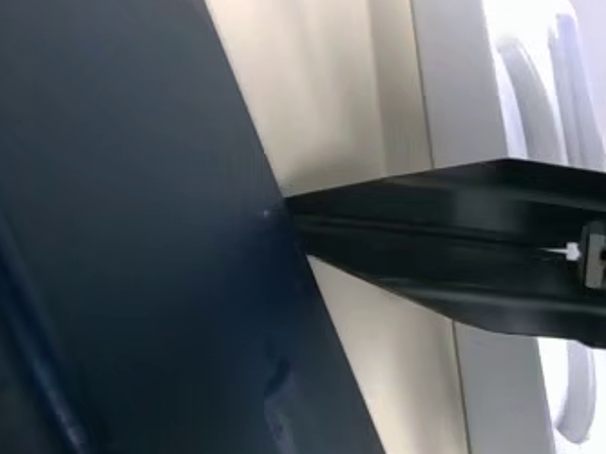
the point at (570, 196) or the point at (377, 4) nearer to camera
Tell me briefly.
Looks like the point at (570, 196).

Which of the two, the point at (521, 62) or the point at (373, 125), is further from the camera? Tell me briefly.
Looks like the point at (521, 62).

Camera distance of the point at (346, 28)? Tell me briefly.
Close to 15.8cm.

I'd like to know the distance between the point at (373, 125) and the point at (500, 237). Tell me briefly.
Around 4.5cm.

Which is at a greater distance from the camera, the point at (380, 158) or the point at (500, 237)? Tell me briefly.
The point at (380, 158) is further away.

